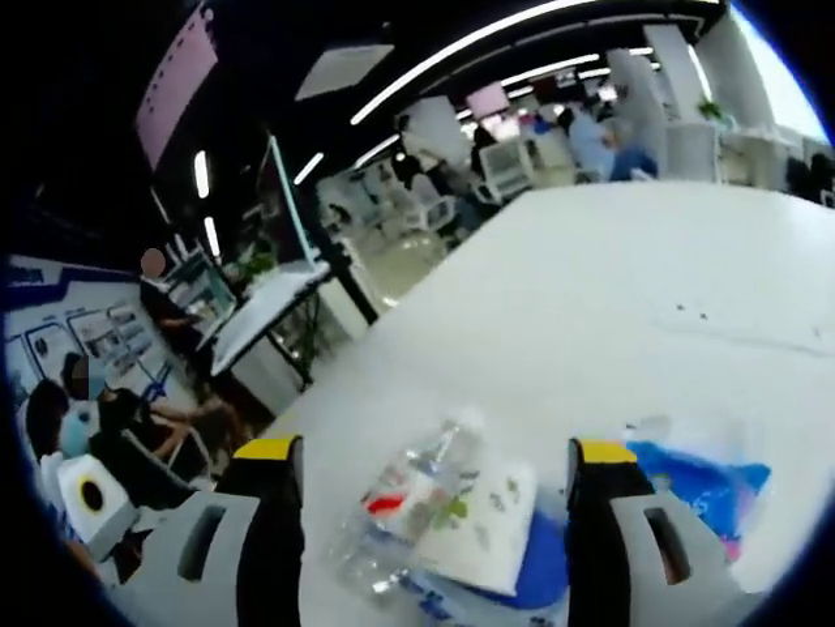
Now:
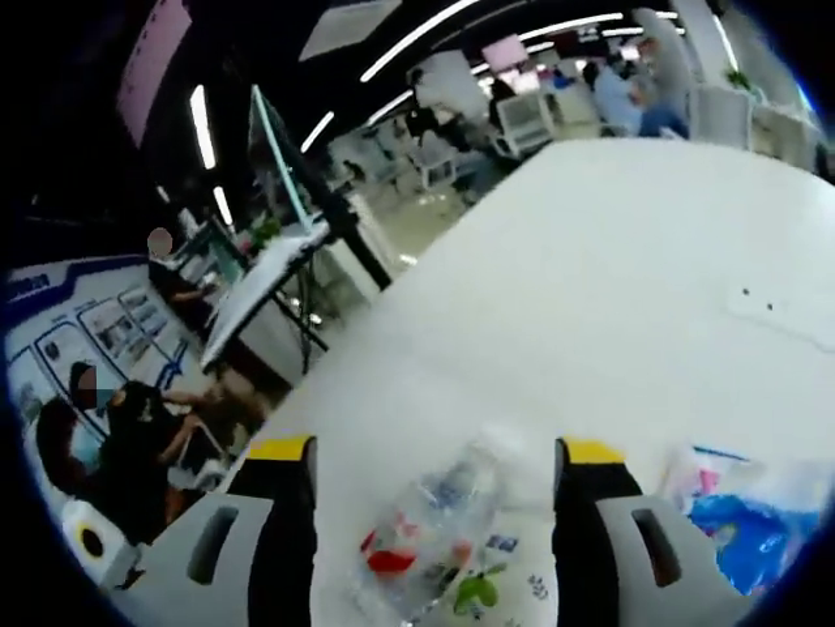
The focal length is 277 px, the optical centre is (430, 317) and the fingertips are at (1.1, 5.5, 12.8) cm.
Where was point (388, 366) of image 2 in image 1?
[379, 381]
